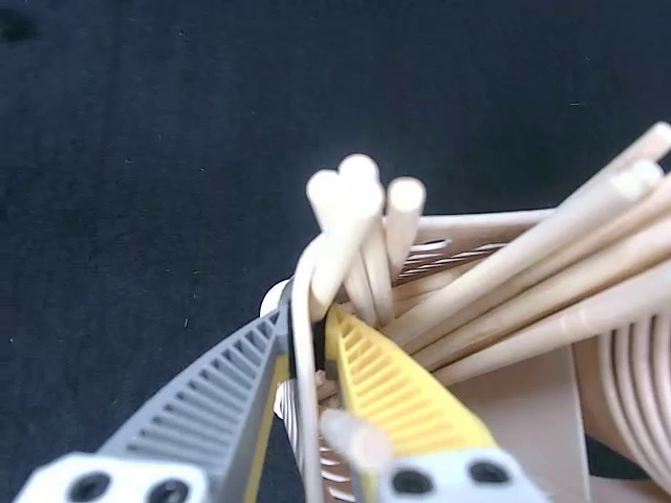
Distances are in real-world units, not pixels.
1. Point (x=512, y=66) and point (x=387, y=416): distance?
My estimate is 28.2 centimetres.
2. Checking: how far is point (x=28, y=51) from my camera right now?
I'd estimate 27.3 centimetres.
3. Is point (x=244, y=394) less than 24 centimetres out from the lens?
Yep.
4. What's the length of the vector from point (x=221, y=467) to point (x=82, y=485)?
I'd say 2.0 centimetres.
5. depth from camera for point (x=512, y=66)
The depth is 30.6 centimetres.
6. distance camera point (x=107, y=196)
Maybe 26.7 centimetres.
7. Could you estimate how far point (x=221, y=467) is from the camera?
7.8 centimetres, roughly.
